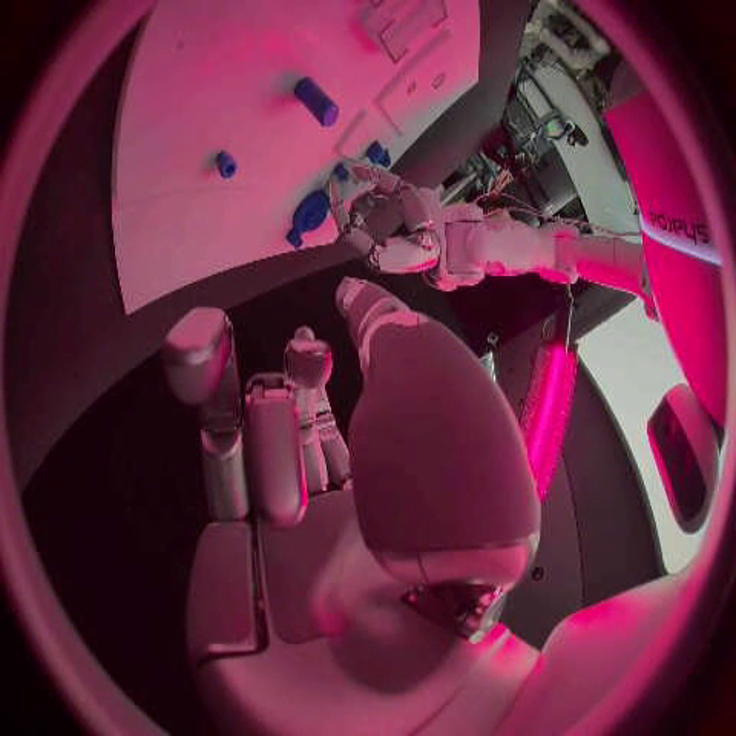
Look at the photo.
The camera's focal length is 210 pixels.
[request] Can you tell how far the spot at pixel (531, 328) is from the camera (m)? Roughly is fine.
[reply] Approximately 2.48 metres.
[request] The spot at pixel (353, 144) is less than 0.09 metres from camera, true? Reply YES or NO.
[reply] NO.
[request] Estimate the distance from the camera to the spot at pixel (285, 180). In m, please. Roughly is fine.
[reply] Approximately 0.18 metres.
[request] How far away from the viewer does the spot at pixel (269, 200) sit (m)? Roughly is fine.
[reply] Approximately 0.19 metres.
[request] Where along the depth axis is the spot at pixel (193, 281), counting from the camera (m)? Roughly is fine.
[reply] Approximately 0.19 metres.
